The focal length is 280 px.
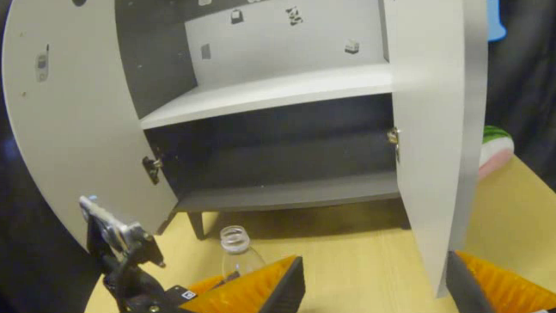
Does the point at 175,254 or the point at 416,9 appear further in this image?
the point at 175,254

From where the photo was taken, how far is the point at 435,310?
0.329 meters

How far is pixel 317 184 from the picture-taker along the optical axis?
550 millimetres

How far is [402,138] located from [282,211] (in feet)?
1.422

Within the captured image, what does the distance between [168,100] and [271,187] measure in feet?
1.106

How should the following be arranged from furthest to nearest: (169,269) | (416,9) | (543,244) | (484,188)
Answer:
(169,269) > (484,188) > (543,244) > (416,9)

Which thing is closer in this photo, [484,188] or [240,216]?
[484,188]

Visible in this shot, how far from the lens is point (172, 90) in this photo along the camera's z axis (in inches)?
24.52

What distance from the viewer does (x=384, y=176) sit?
505 mm

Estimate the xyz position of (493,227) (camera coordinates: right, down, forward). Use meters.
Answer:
(0.413, 0.173, 0.403)

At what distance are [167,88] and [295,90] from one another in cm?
35.0

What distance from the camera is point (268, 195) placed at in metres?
0.566

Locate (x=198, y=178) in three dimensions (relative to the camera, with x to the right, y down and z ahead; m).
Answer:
(-0.210, 0.064, 0.694)

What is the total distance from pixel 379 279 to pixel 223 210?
347 mm

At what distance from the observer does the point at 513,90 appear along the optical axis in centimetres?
57.2

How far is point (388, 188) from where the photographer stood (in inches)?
18.64

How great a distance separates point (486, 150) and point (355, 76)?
0.343 metres

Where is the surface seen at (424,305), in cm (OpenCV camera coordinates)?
(21.6, 29.2, 34.8)

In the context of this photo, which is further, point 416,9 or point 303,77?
point 303,77

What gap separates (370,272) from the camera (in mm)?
453

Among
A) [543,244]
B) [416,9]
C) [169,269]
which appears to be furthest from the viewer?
[169,269]

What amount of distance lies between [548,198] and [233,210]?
70.5cm

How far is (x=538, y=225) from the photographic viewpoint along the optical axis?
0.345 metres
